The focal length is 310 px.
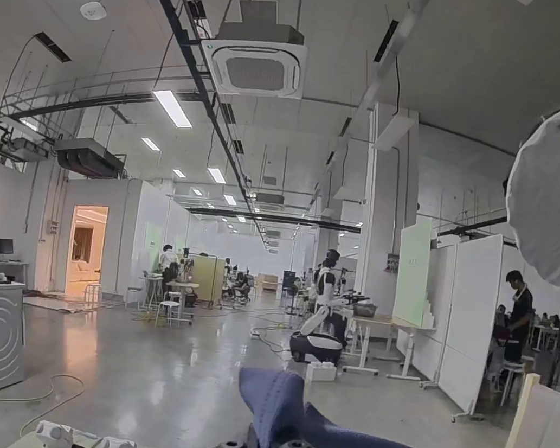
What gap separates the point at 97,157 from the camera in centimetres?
582.8

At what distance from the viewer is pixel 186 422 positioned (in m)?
1.854

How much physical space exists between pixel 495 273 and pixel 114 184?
7.342 meters

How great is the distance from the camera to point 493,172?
6.453 metres

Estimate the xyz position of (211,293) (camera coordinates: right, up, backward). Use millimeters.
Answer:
(-1528, -1526, -6624)

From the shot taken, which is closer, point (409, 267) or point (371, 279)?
point (409, 267)

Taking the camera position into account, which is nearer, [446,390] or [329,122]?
[446,390]

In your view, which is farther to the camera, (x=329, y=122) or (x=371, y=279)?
(x=329, y=122)

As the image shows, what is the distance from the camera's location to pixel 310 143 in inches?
313.83

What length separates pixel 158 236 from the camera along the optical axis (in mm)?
7082

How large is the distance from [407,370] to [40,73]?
8.858m

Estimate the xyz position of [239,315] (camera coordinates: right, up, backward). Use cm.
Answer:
(-89.3, -199.6, -648.2)

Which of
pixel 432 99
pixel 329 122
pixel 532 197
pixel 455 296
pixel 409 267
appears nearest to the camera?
pixel 532 197

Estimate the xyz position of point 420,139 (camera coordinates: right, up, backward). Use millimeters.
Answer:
(3199, 2082, -6623)

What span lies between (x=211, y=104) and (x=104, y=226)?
12.880 feet

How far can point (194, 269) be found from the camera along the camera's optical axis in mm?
6715

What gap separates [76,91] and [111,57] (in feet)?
5.049

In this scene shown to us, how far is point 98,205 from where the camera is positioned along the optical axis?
254.24 inches

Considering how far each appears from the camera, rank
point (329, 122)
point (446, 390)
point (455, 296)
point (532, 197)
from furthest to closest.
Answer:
point (329, 122) → point (455, 296) → point (446, 390) → point (532, 197)

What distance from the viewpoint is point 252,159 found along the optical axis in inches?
318.18

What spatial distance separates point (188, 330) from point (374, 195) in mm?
4424

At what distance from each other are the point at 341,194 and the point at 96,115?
611.2 centimetres

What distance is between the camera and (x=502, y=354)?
9.758 ft
